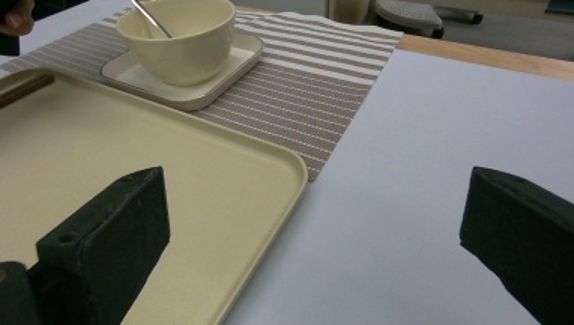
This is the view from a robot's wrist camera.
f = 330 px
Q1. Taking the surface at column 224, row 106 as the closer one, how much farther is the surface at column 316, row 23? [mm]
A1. Looks like 140 millimetres.

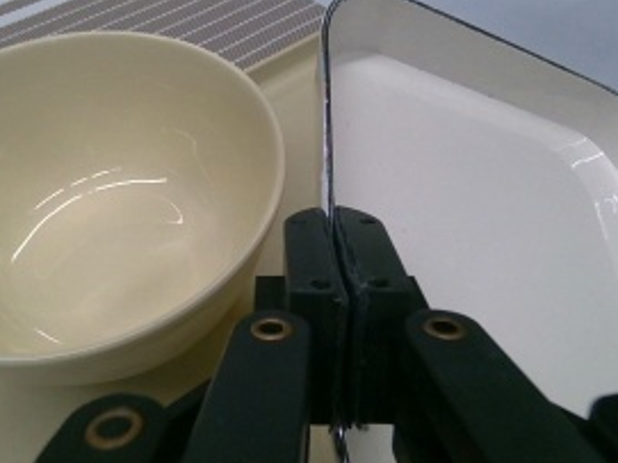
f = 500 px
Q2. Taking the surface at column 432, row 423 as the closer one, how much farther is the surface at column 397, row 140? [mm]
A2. Looks like 133 millimetres.

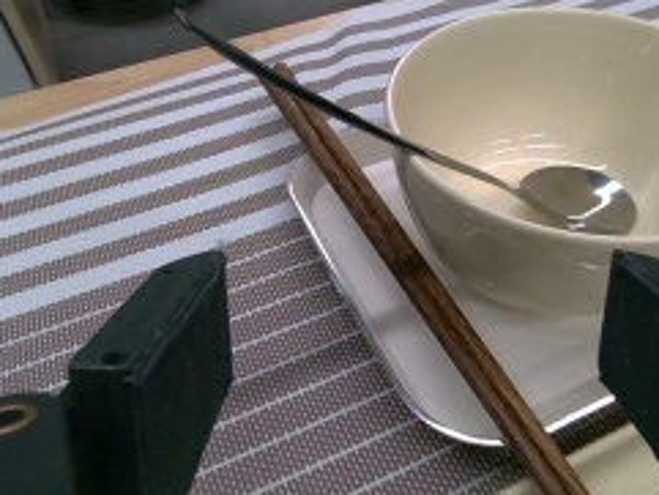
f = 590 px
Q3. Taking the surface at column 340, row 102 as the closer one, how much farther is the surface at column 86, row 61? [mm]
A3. Looks like 1183 millimetres.

